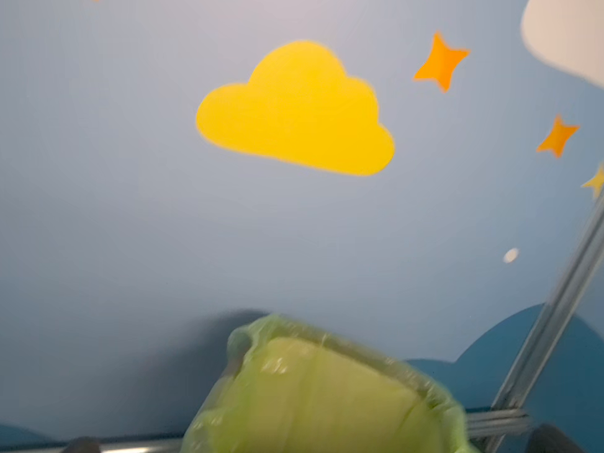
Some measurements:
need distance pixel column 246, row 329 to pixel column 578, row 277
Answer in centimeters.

61

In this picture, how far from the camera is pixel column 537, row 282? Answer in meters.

0.74

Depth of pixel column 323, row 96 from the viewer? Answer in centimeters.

46

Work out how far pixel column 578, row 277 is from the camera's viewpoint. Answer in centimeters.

74

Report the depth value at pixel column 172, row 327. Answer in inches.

21

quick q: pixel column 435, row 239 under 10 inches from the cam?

No

